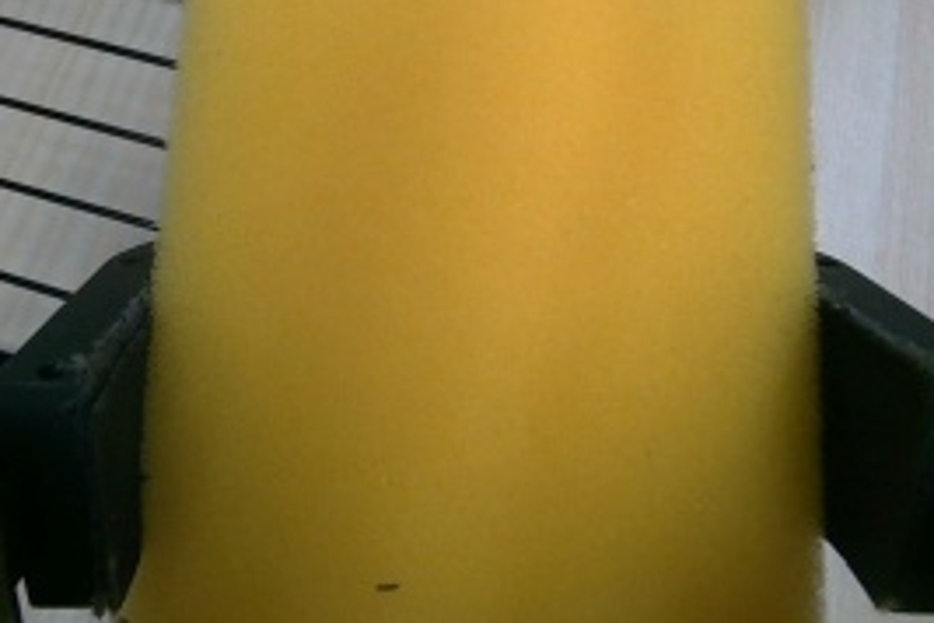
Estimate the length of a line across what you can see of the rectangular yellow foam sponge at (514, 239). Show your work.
Real size ~ 6.8 cm
Endpoints: (162, 239), (809, 239)
Size in pixels = 809 - 162 = 647 px
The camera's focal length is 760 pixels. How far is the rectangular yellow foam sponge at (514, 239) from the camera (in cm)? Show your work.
Depth = focal length * real size / size in pixels = 760 * 6.8 / 647 = 8.0 cm
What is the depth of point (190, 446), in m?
0.08
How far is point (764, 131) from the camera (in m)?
0.08
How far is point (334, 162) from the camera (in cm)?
7.8
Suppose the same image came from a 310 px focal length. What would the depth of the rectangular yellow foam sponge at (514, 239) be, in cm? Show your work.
Depth = focal length * real size / size in pixels = 310 * 6.8 / 647 = 3.3 cm
